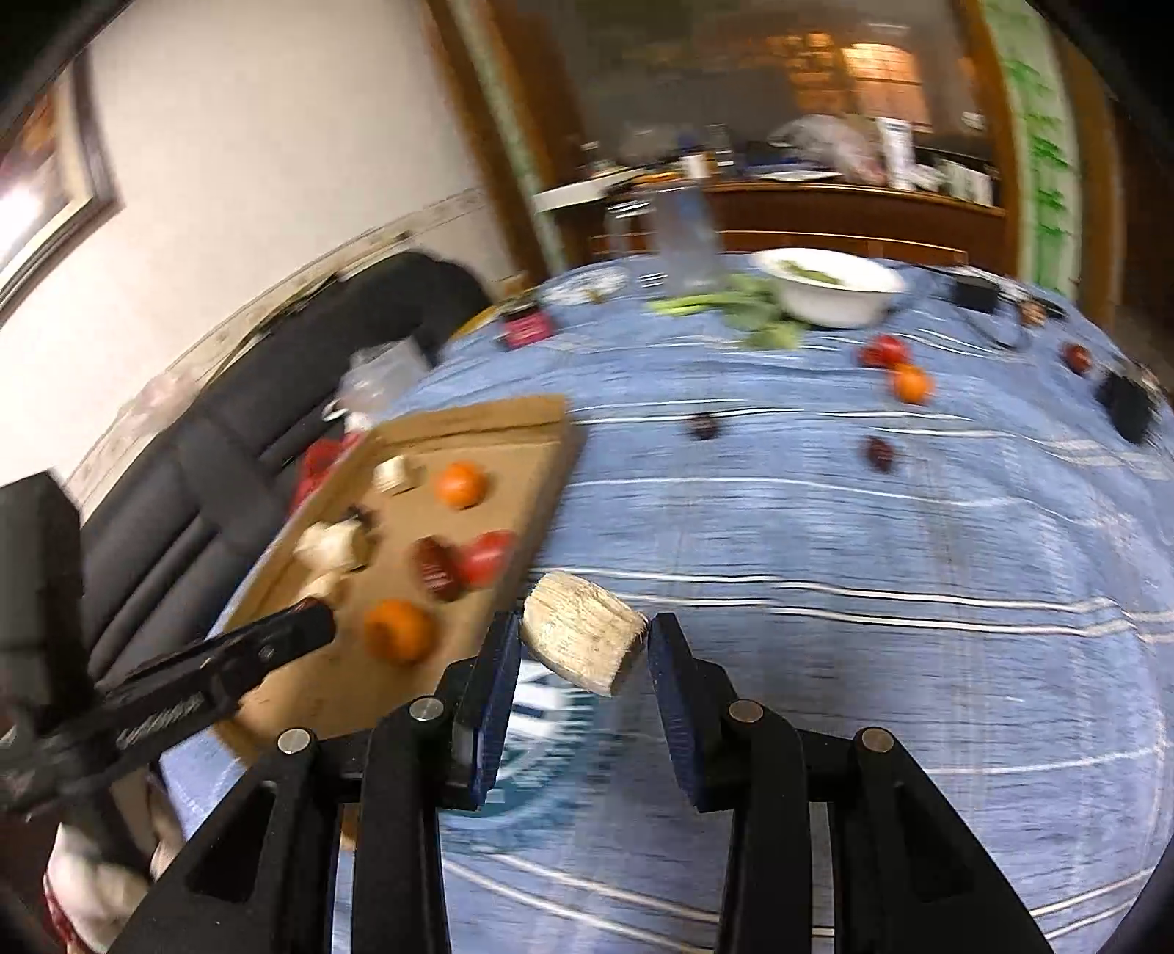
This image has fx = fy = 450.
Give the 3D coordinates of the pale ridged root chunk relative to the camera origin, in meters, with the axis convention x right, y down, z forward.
(0.001, 0.035, 0.110)
